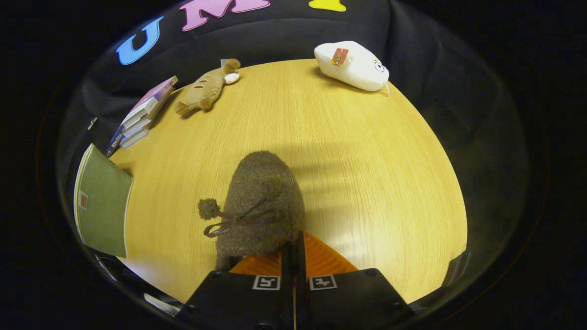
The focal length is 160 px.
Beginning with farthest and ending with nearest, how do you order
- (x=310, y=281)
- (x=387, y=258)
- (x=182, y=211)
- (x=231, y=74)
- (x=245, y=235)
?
(x=231, y=74) > (x=182, y=211) > (x=387, y=258) > (x=245, y=235) > (x=310, y=281)

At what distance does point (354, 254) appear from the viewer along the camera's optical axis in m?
0.148

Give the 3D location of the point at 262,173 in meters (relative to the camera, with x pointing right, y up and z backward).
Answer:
(-0.030, -0.010, -0.154)

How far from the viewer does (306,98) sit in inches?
12.73

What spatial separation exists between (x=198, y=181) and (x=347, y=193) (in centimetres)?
23.0

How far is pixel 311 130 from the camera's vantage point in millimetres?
268

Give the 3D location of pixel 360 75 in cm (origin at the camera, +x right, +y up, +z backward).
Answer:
(13.8, 21.3, -26.3)

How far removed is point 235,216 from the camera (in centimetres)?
12.4

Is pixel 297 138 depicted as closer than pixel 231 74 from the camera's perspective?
Yes

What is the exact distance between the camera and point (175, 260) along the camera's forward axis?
14.7 centimetres

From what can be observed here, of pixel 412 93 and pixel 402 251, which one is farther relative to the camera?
pixel 412 93

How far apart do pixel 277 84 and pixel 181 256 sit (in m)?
0.472

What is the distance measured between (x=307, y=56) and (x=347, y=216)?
0.704 meters

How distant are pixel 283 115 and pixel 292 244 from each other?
259 mm

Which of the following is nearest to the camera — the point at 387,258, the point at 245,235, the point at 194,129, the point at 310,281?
the point at 310,281

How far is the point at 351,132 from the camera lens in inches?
10.15

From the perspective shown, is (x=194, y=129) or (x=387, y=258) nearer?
(x=387, y=258)

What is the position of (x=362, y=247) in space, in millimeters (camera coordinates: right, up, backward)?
(81, -110, -151)

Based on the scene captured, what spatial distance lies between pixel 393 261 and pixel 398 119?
0.957 ft

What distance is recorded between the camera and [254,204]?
5.14 inches

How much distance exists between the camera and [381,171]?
0.210 m

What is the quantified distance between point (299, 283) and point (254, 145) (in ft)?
0.774

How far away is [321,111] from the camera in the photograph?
0.294 metres
